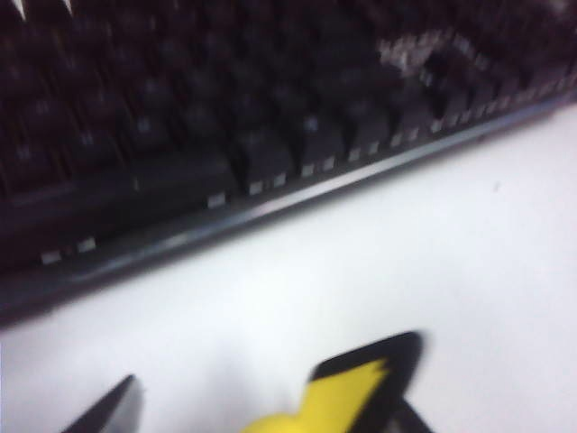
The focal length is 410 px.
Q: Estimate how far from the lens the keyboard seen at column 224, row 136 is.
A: 14.6 cm
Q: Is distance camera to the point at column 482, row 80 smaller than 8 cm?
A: no
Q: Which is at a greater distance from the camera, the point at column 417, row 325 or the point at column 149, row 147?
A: the point at column 417, row 325
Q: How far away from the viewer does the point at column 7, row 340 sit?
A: 12.8 cm
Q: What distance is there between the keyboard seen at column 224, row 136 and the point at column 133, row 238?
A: 4.7 cm
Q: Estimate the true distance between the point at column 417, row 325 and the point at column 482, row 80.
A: 11.5 cm
